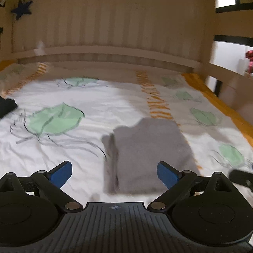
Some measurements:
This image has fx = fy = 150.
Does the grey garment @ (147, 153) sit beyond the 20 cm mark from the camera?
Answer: yes
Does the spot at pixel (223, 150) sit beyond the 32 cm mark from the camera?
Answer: yes
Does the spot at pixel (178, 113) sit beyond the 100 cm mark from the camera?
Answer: no
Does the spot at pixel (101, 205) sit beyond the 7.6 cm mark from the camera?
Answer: no
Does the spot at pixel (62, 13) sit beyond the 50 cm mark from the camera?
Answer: yes
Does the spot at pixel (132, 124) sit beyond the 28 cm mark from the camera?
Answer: yes
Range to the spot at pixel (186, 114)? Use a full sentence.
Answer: In camera coordinates, the spot at pixel (186, 114) has a depth of 61.3 cm.
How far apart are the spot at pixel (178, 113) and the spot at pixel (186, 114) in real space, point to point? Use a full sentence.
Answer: The vector from the spot at pixel (178, 113) to the spot at pixel (186, 114) has a length of 3.9 cm.
